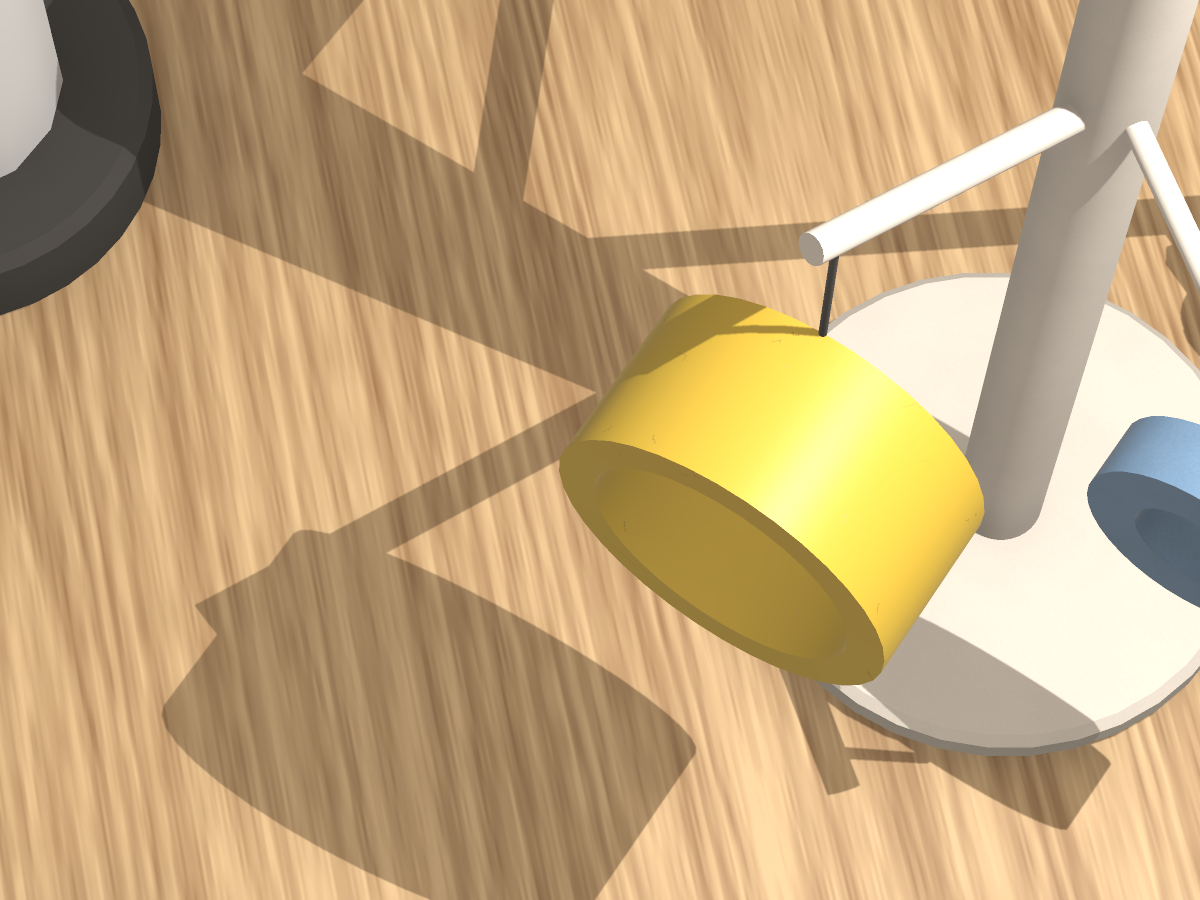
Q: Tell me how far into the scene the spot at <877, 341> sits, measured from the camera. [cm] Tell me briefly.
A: Its depth is about 116.6 cm.
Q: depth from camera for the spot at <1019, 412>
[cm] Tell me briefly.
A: Close to 105.4 cm.
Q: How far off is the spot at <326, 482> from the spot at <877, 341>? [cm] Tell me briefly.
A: Around 17.8 cm, point to point.
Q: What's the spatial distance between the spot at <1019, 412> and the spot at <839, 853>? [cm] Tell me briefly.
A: My estimate is 15.2 cm.
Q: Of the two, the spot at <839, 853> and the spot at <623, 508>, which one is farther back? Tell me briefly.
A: My answer is the spot at <839, 853>.
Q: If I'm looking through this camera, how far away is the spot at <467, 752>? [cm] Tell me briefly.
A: Maybe 112.5 cm.
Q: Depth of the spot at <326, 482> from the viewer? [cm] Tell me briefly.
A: The camera is 116.0 cm from the spot at <326, 482>.
